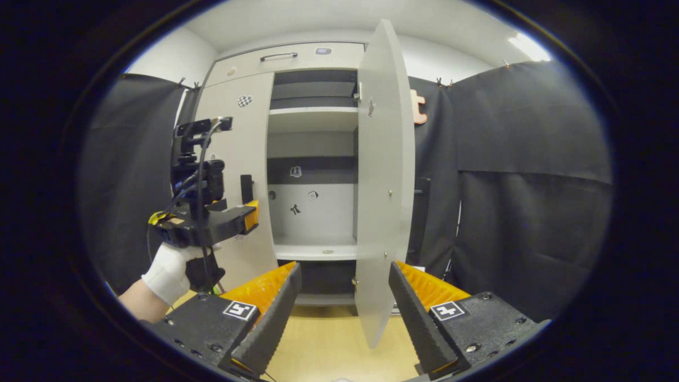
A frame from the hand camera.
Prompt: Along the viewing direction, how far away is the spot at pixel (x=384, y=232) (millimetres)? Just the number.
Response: 181

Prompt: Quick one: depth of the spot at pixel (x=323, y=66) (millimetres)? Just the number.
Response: 291

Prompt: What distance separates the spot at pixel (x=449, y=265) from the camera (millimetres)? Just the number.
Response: 635

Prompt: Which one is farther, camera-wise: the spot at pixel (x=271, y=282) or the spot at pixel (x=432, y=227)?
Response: spot at pixel (x=432, y=227)

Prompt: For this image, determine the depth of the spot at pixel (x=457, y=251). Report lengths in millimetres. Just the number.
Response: 590

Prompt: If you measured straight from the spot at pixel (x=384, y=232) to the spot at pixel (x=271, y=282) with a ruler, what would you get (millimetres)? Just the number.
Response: 125

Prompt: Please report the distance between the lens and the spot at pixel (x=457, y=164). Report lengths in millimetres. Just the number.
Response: 541

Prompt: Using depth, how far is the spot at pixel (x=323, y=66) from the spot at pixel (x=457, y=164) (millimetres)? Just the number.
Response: 556

